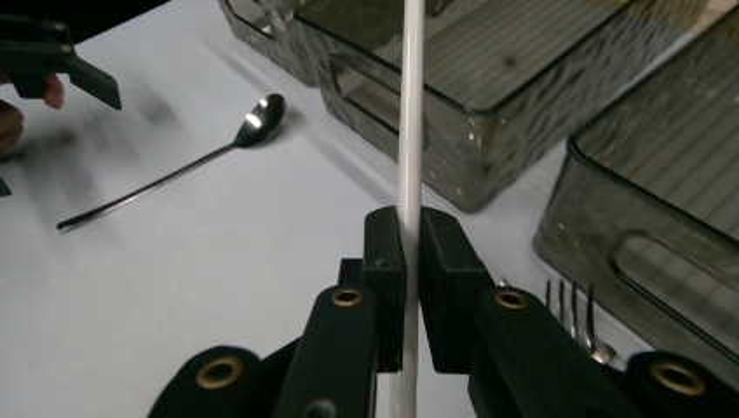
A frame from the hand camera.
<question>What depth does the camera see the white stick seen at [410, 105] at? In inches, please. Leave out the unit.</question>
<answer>4.0</answer>
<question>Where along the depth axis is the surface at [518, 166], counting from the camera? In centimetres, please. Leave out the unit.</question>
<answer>21.5</answer>
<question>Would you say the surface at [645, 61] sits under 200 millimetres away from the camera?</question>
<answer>no</answer>
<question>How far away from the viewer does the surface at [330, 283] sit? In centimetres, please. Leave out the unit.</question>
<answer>20.8</answer>
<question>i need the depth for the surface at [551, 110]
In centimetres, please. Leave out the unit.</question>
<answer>19.9</answer>
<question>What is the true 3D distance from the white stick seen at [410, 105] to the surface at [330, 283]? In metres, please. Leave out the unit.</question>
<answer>0.131</answer>
